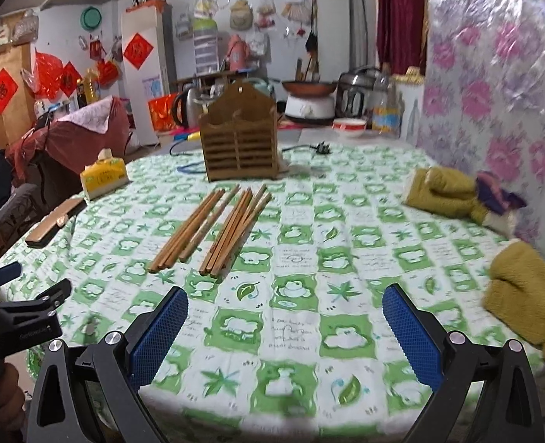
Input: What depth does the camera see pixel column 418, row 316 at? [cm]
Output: 7.6 cm
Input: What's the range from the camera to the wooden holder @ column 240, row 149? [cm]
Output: 44.0 cm
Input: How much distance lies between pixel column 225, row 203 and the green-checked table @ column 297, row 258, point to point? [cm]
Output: 17.4 cm
